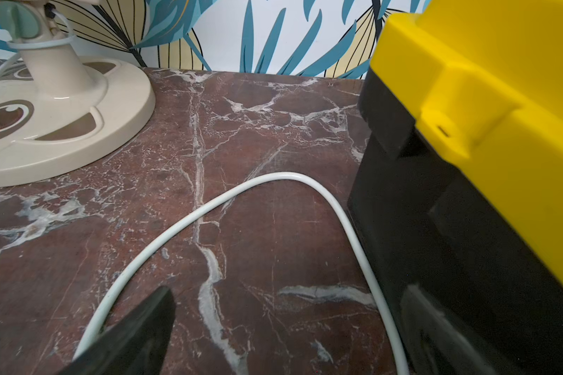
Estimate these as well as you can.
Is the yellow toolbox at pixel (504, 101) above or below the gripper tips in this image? above
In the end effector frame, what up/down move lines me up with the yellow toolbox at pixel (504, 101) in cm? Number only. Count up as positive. 6.9
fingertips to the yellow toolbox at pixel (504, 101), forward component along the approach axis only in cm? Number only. 1.7
